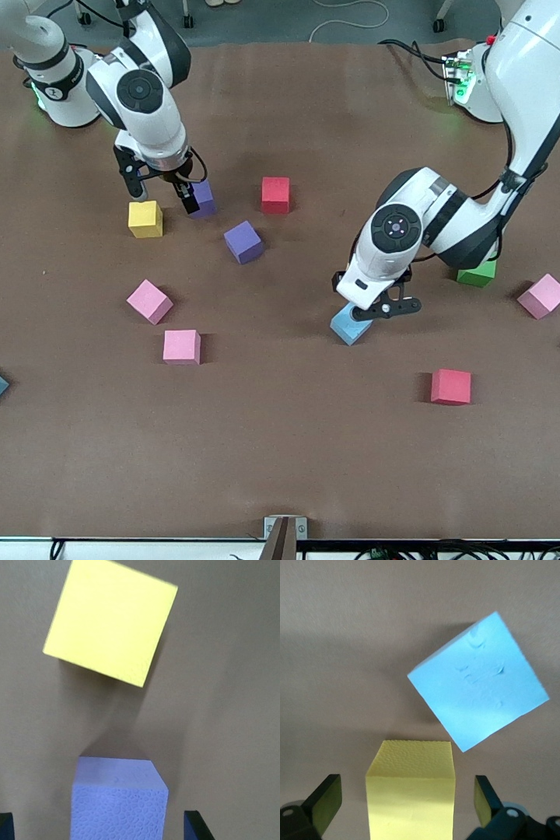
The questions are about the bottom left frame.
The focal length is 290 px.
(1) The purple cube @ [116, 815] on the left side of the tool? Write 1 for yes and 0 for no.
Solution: 0
